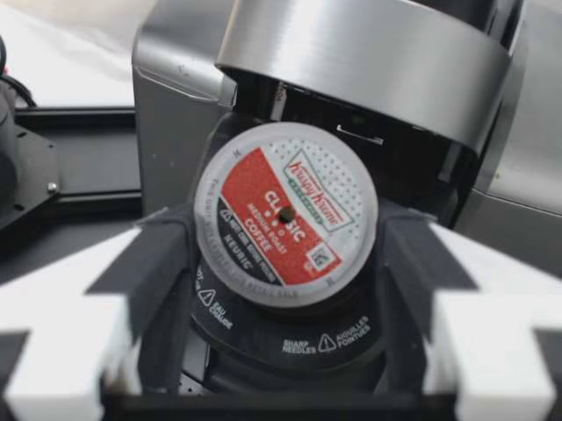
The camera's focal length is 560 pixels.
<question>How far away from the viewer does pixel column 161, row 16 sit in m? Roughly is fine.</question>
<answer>Approx. 0.27 metres.</answer>
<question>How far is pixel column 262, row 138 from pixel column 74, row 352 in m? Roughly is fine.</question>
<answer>Approx. 0.07 metres.</answer>
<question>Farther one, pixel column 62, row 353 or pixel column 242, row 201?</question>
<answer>Pixel column 242, row 201.</answer>
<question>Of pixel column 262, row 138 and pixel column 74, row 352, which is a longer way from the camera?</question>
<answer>Pixel column 262, row 138.</answer>
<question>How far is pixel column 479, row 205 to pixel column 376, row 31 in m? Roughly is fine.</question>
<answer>Approx. 0.12 metres.</answer>
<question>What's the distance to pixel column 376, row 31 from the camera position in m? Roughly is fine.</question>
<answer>Approx. 0.16 metres.</answer>
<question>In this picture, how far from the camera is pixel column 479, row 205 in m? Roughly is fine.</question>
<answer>Approx. 0.25 metres.</answer>
